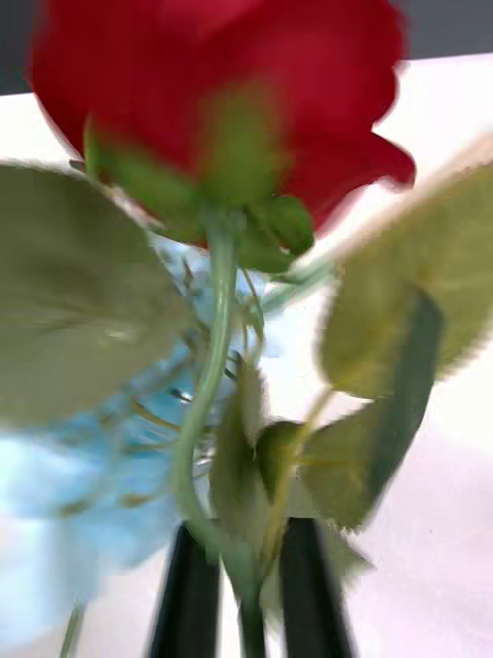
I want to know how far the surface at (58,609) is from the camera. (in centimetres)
I'd estimate 30.8 cm.
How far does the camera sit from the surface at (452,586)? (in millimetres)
The camera is 254 mm from the surface at (452,586).
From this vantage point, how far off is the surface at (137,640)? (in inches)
I'd estimate 11.5 in.
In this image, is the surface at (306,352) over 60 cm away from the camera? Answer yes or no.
no
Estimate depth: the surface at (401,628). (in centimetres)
The depth is 25.5 cm.
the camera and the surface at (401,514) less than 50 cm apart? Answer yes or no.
yes
